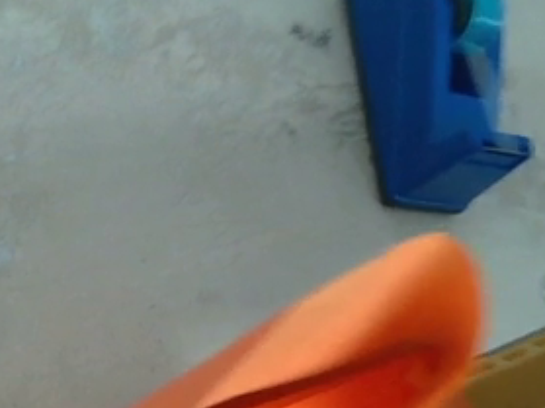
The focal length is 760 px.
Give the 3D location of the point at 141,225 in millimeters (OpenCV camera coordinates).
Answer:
(-64, 11, 366)

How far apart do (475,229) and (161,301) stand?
0.731ft

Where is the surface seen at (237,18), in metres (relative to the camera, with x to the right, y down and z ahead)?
(-0.022, -0.107, 0.454)

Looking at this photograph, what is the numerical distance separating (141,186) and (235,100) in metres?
0.08

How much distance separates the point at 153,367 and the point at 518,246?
26.9cm

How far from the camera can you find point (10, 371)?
0.999 feet

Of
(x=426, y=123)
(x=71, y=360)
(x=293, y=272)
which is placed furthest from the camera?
(x=426, y=123)

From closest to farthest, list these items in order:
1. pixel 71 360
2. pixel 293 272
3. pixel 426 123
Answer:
pixel 71 360 → pixel 293 272 → pixel 426 123

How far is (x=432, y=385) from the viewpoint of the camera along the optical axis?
199 millimetres

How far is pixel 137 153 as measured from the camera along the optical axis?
1.253 feet

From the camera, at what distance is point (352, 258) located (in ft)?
1.41

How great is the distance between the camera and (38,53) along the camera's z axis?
0.37 metres

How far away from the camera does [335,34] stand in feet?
1.61

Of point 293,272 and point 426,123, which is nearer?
point 293,272

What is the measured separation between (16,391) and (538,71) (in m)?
0.45

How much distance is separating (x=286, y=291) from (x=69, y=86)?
15.1 centimetres

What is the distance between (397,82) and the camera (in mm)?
454

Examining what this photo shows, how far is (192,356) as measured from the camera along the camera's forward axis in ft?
1.16

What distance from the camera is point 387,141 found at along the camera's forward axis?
17.94 inches

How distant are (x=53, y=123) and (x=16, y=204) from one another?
0.157 ft

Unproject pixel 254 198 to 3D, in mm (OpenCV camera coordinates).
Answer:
(-10, -3, 409)

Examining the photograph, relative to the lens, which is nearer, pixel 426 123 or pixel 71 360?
pixel 71 360
